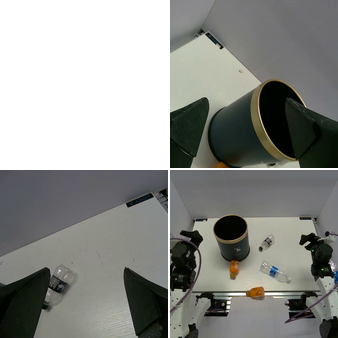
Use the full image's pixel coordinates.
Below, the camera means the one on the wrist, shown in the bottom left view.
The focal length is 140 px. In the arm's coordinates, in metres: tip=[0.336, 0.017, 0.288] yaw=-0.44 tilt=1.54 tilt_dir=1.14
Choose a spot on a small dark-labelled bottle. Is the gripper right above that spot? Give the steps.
Small dark-labelled bottle: at (58, 284)
Where the gripper would land: (132, 321)
Error right in the image ≈ -0.208 m
Error up in the image ≈ 0.115 m
Image right, in the arm's axes = (cos(yaw), sin(yaw)) = (cos(-0.44), sin(-0.44)) = (0.905, -0.426)
Image up, in the arm's axes = (-sin(yaw), cos(yaw)) = (0.426, 0.905)
Move = error right * image right + error up * image up = -0.208 * (0.905, -0.426) + 0.115 * (0.426, 0.905) = (-0.139, 0.193) m
New position = tip + move = (0.336, 0.017) + (-0.139, 0.193) = (0.197, 0.210) m
Distance to move = sqrt((-0.139)^2 + 0.193^2) = 0.238 m
Lined up (within 0.02 m)? 0.238 >= 0.02, so no
